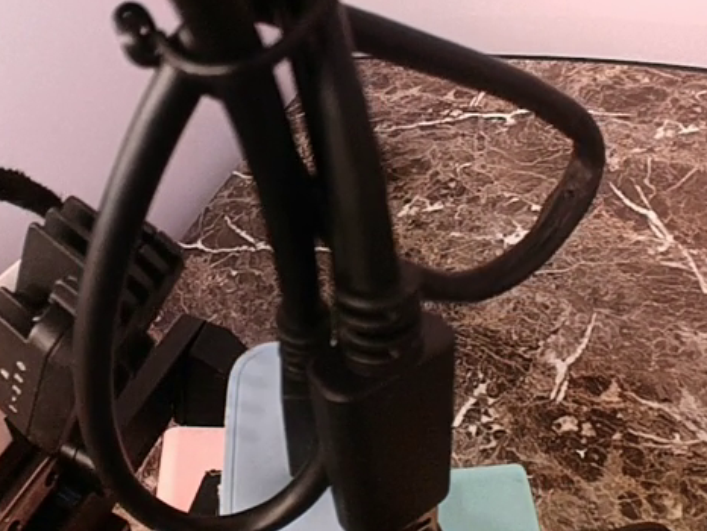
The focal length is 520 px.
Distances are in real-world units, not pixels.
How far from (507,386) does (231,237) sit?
1.173ft

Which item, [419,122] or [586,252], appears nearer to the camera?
[586,252]

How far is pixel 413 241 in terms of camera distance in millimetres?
456

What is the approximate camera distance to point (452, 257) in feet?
1.404

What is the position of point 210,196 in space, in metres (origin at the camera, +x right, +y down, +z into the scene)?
(-0.188, -0.090, 0.660)

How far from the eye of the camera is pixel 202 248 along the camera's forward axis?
0.591 metres

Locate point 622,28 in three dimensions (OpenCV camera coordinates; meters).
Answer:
(0.287, -0.244, 0.458)

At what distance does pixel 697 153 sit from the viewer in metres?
0.370

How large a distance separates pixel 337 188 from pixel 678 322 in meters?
0.346

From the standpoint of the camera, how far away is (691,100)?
0.402 m

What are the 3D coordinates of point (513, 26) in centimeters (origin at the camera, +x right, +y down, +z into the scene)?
(18.8, -27.3, 53.8)

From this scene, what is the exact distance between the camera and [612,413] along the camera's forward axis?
298 mm

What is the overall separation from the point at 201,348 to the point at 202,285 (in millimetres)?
401

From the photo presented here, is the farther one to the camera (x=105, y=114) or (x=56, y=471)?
(x=105, y=114)

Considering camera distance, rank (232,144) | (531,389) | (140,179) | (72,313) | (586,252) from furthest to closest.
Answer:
(232,144) > (586,252) > (531,389) > (72,313) > (140,179)

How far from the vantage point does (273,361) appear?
89 mm

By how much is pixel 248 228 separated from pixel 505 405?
1.162 ft

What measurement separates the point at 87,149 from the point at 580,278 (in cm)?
53.8

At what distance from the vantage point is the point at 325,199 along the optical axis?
1.99 inches

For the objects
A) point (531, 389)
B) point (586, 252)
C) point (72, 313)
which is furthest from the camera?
point (586, 252)

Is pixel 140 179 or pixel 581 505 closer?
pixel 140 179

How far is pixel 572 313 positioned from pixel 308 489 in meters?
0.327

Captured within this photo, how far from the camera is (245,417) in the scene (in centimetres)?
8.5
